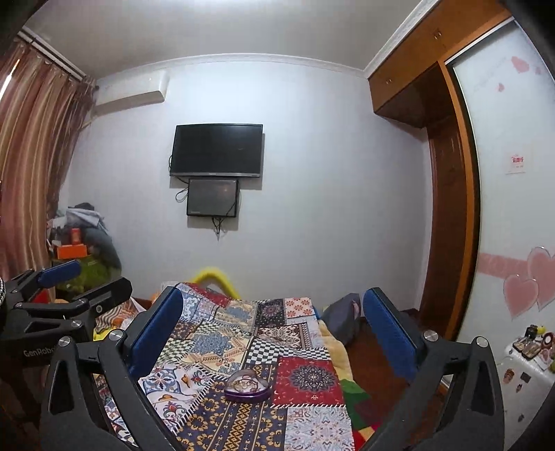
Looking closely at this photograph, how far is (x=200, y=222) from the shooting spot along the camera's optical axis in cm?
164.6

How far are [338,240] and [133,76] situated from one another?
2.642 meters

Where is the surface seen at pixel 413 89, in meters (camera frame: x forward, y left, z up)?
(1.102, -1.095, 1.072)

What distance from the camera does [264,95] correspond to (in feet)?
5.282

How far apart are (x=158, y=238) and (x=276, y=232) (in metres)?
0.987

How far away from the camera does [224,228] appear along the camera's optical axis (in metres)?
1.661

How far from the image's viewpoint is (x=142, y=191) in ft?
5.224

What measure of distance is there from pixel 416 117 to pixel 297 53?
4.277ft

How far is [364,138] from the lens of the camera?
5.528ft

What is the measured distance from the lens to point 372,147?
1694mm

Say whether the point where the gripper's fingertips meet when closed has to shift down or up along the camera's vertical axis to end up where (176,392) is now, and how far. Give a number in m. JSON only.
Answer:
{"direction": "down", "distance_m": 0.319}

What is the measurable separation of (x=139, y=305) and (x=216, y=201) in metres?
0.927

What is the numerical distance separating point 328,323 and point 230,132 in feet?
5.552

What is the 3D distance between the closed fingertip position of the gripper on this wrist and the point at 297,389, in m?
0.425

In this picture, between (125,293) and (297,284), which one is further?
(297,284)

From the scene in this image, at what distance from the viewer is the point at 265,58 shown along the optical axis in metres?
1.581

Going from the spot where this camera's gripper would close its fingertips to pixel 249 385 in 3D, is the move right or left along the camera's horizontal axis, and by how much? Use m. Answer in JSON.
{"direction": "left", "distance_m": 0.050}

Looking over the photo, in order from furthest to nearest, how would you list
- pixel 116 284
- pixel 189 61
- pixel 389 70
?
pixel 189 61 → pixel 389 70 → pixel 116 284

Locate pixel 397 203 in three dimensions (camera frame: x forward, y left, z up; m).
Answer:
(1.739, -1.182, 0.236)

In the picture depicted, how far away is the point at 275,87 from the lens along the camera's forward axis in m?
1.610

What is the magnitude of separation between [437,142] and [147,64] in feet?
10.090

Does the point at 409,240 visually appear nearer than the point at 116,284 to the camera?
No

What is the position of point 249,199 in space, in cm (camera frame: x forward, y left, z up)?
(165.8, 16.5, 23.3)

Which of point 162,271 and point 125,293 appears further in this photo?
point 162,271

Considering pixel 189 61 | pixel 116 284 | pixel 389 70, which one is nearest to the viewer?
pixel 116 284

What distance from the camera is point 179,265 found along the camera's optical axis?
5.421ft

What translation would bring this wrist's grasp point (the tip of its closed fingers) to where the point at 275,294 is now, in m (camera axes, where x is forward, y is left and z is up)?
(1.588, -0.041, -0.504)
